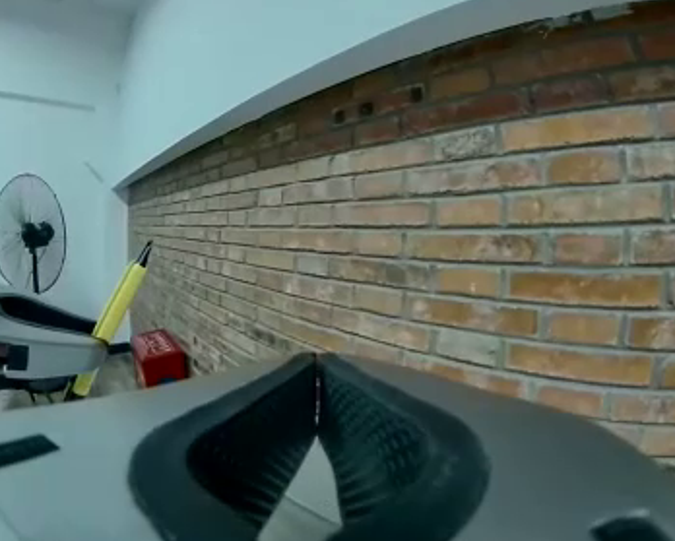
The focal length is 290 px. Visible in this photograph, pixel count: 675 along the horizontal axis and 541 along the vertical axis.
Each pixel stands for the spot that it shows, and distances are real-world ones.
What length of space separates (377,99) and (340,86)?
0.384ft

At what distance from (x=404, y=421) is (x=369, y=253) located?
1.711ft

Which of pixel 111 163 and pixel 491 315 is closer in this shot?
pixel 491 315

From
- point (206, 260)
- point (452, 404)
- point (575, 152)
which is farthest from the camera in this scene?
point (206, 260)

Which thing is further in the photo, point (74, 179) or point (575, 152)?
point (74, 179)

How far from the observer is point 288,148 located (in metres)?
0.711

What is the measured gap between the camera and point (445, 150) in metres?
0.461

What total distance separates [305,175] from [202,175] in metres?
0.599

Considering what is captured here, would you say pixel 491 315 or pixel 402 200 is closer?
pixel 491 315

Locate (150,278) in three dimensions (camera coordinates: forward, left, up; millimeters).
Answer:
(1586, 1107, -87)

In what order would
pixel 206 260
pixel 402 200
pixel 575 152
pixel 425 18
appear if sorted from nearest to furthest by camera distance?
1. pixel 425 18
2. pixel 575 152
3. pixel 402 200
4. pixel 206 260

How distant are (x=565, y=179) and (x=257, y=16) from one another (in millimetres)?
757

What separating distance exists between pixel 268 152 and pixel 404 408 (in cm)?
80.5

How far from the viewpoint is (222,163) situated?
0.940 m

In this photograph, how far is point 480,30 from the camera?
0.326m

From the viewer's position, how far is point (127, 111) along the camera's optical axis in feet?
4.861

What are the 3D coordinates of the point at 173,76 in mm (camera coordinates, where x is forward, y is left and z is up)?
(900, 667, 749)

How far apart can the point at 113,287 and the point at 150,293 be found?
0.774m

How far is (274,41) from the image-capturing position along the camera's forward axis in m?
0.501

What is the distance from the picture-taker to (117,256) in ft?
6.550

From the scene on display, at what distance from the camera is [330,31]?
406 mm

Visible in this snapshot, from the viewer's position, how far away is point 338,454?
0.355ft

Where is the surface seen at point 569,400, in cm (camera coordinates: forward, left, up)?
(38.6, -35.0, -21.6)
